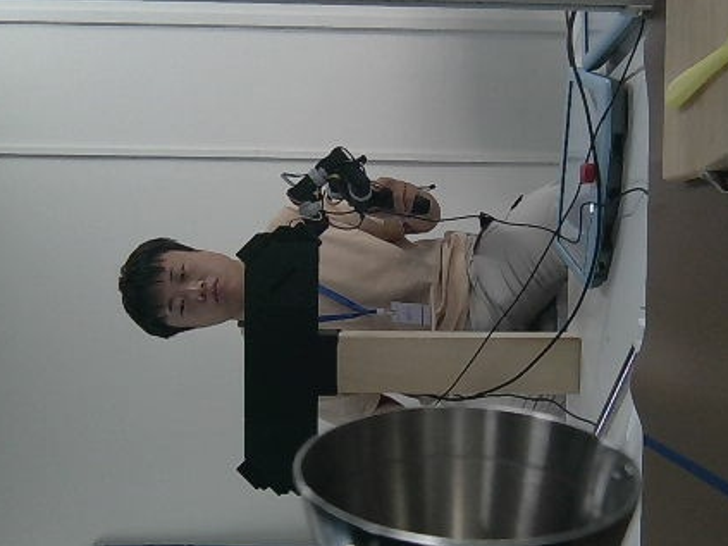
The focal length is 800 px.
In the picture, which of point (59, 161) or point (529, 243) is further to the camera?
point (59, 161)

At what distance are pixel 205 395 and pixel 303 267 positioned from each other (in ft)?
4.660

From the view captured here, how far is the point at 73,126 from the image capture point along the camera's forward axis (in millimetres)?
2630

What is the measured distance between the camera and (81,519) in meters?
2.576

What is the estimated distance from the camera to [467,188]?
263.9 centimetres

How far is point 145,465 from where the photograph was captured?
2.579 m

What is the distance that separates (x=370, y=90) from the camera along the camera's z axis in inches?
103.47

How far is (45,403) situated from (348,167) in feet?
5.627

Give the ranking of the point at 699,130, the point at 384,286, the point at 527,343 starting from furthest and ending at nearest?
the point at 384,286
the point at 527,343
the point at 699,130

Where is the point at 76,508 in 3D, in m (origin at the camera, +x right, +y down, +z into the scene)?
(-0.924, 0.760, 2.578)

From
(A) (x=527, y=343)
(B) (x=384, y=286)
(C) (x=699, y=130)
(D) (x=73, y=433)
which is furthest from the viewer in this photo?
(D) (x=73, y=433)

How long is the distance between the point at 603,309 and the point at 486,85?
5.306 feet

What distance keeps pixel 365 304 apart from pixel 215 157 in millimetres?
992

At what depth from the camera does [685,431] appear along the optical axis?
1.926 ft

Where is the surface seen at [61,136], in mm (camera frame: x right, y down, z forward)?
(-972, -436, 2629)

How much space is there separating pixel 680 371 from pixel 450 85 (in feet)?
7.023

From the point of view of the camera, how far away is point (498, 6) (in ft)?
2.206

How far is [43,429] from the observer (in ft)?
8.507

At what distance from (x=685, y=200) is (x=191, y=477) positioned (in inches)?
88.51

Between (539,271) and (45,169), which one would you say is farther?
(45,169)

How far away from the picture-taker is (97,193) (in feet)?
8.599

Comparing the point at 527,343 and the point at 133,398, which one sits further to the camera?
the point at 133,398

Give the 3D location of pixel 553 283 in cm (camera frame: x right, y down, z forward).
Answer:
(38.0, 2.1, 159.5)
